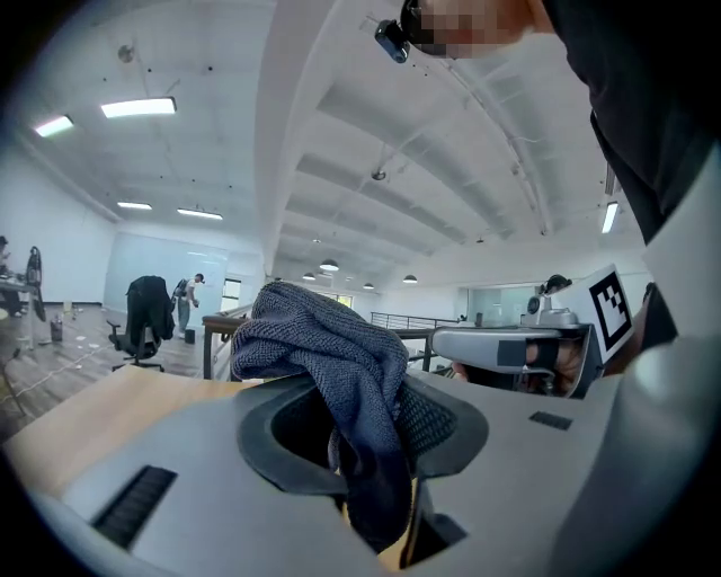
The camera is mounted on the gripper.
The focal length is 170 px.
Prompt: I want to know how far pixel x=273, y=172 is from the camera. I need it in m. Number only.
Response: 1.151

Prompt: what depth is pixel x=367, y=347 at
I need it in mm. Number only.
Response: 90

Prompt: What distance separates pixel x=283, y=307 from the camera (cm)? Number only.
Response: 9.2

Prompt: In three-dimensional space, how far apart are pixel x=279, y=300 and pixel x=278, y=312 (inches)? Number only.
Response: 0.3

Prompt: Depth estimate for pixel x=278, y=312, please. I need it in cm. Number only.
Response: 9.2

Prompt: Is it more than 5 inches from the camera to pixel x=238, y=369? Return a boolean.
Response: False

